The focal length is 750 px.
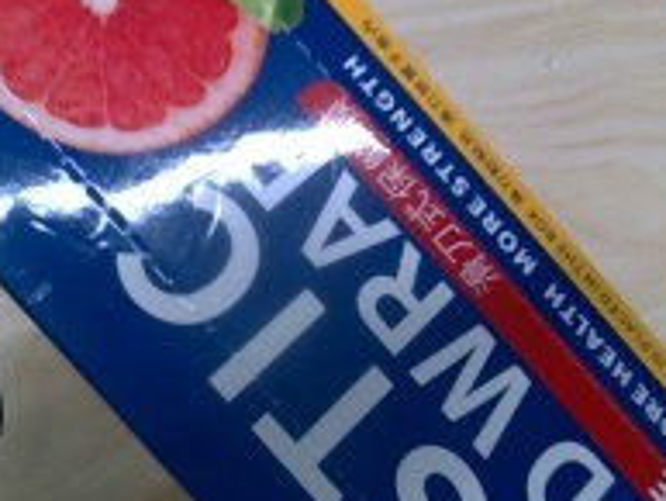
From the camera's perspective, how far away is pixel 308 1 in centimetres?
8.1

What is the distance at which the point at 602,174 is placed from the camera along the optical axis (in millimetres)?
158

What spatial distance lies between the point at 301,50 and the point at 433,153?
0.02 metres

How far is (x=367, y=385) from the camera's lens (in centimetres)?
7.5

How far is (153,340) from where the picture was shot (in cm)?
7.0

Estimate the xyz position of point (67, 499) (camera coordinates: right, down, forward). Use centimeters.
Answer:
(-4.1, 3.8, 11.3)

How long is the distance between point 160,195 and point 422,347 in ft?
0.10

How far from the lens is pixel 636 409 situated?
0.274 feet

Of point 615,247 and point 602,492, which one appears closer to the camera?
point 602,492

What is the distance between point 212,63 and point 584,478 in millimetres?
58

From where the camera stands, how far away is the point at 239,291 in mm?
73

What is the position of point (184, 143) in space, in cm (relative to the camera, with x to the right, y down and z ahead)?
(-1.5, -1.1, 7.4)

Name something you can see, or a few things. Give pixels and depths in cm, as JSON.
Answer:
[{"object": "box", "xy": [367, 343], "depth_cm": 7.6}]

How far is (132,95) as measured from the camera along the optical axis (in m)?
0.07

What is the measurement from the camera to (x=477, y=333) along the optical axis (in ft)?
0.26

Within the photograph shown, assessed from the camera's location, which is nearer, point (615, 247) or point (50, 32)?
point (50, 32)
